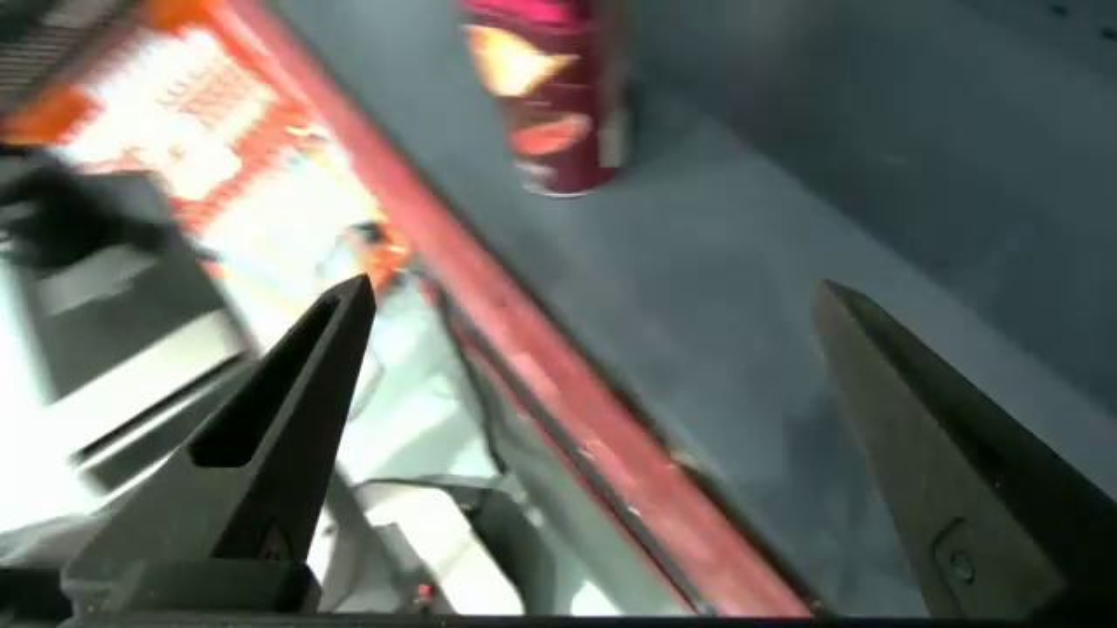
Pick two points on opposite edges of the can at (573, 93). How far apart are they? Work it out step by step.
Real size: about 6.0 cm
Endpoints: (496, 99), (622, 90)
Size in pixels = sqrt((622 - 496)^2 + (99 - 90)^2) = 126 px
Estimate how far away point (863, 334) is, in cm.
10.3
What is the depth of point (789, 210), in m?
0.302
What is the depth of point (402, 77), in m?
0.381
